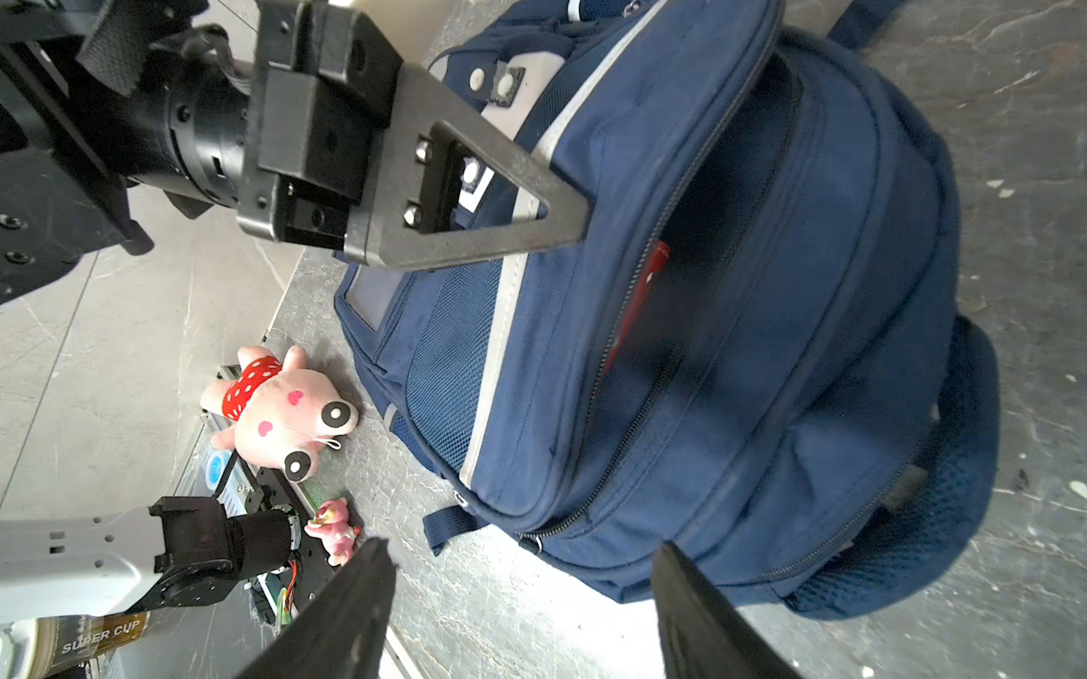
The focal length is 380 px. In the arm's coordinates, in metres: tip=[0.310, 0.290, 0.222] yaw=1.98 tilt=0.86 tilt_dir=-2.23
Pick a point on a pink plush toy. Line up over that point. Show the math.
Pink plush toy: pixel (283, 406)
Going straight down, the gripper lands at: (604, 511)
Gap right in the picture ~ -0.359 m
Gap up in the picture ~ 0.064 m
Picture right, in the arm's axes = (cos(yaw), sin(yaw)) = (cos(1.98), sin(1.98)) = (-0.398, 0.917)
Picture up, in the arm's axes = (-sin(yaw), cos(yaw)) = (-0.917, -0.398)
Move = gap right * picture right + gap up * picture up = -0.359 * (-0.398, 0.917) + 0.064 * (-0.917, -0.398) = (0.084, -0.355) m
Target = tip + move = (0.310, 0.290) + (0.084, -0.355) = (0.394, -0.065) m
Distance to move = sqrt(0.084**2 + (-0.355)**2) = 0.365 m
Lined up to begin with (within 0.02 m)? 0.365 >= 0.02, so no
